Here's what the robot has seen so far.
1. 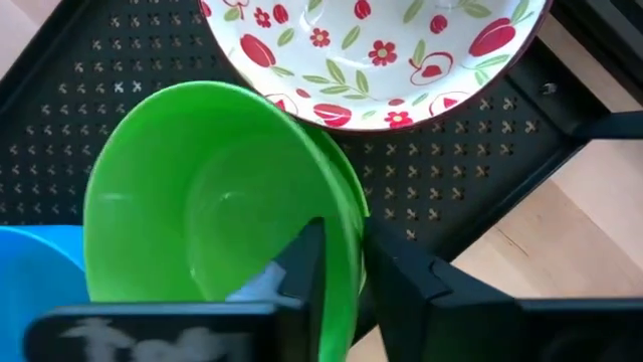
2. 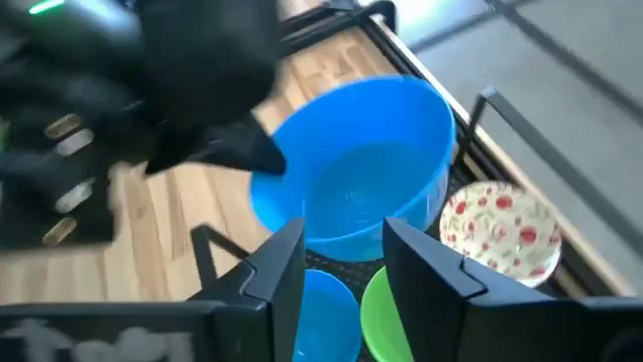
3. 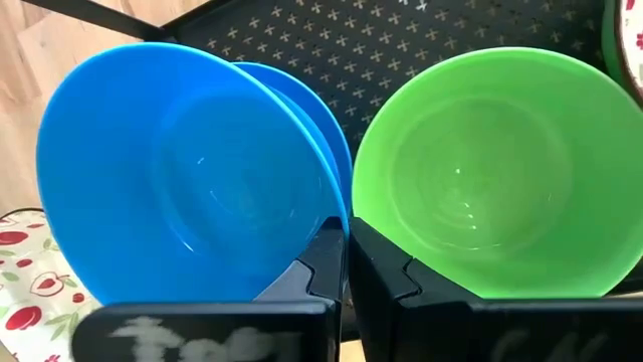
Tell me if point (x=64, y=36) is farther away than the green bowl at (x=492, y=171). Yep.
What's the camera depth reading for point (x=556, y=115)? Roughly 15.2 cm.
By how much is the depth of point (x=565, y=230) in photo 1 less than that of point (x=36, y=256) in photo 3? 7.5 cm.
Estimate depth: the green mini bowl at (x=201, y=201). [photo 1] Roughly 16.3 cm.
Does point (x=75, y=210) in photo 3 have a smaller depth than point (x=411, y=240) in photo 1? Yep.
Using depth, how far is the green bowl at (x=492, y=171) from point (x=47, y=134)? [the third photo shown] Roughly 20.1 cm.
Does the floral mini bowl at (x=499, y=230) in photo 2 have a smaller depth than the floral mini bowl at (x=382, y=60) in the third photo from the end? Nope.
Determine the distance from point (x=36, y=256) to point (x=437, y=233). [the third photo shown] Roughly 28.4 cm.
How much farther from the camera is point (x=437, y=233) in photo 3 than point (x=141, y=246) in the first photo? 4.2 cm.
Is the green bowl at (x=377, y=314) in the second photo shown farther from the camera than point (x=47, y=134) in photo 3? Yep.
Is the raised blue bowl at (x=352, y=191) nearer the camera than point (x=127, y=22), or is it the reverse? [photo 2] Point (x=127, y=22).
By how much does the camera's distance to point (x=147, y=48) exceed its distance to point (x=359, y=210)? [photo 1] Roughly 5.8 cm.
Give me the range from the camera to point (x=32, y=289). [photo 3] Roughly 24.0 cm.
